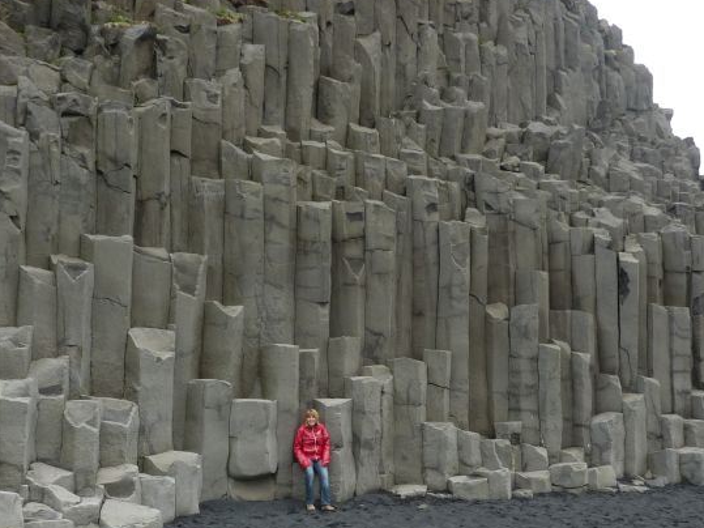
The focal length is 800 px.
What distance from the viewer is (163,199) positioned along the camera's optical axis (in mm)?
14329

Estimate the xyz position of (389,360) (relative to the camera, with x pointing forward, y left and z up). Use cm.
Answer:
(1571, -76, -190)

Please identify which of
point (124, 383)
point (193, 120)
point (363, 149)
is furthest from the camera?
point (363, 149)

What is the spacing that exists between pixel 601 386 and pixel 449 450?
15.1ft

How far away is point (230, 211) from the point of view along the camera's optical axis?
14815mm

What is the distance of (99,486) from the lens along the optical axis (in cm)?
1129

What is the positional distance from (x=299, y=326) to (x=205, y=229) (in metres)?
2.48

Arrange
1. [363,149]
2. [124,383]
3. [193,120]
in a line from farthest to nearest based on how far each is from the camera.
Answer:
[363,149] > [193,120] > [124,383]

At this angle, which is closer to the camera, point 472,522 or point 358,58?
point 472,522

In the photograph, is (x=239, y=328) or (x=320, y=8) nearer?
(x=239, y=328)

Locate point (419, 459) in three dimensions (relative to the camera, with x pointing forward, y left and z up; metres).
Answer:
(15.01, -1.30, -3.72)

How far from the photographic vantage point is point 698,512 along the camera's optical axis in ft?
48.9

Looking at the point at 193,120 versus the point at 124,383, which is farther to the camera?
the point at 193,120

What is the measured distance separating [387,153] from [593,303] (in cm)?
604

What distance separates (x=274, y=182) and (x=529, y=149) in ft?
33.1

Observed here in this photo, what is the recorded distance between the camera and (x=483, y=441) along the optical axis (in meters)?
15.7

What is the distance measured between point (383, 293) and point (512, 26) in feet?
43.6

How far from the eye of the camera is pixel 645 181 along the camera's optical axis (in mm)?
24422

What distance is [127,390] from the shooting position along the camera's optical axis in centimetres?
1274

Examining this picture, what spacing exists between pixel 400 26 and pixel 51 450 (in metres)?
15.4

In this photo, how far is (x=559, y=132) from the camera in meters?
23.3

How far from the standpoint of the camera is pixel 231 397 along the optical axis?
13646 mm

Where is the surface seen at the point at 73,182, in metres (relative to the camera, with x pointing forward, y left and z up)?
(13.31, 4.57, 1.34)
